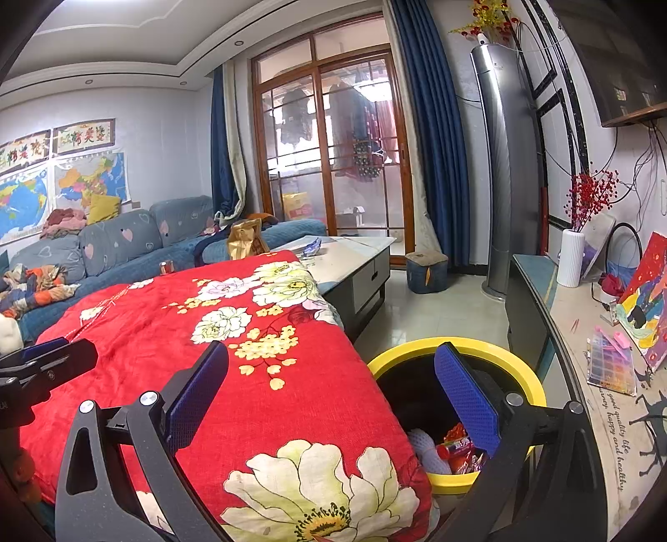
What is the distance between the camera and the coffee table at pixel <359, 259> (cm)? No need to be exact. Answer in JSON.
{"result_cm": 124}
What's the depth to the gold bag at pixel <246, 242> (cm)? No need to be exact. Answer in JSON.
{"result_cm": 113}
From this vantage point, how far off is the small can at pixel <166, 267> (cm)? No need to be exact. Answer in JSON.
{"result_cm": 87}
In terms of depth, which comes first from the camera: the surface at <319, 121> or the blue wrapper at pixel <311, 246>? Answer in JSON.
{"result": "blue wrapper at pixel <311, 246>"}
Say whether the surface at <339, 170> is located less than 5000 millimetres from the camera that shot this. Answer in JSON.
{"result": true}
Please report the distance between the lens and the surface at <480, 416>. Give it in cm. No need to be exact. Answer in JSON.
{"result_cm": 6}
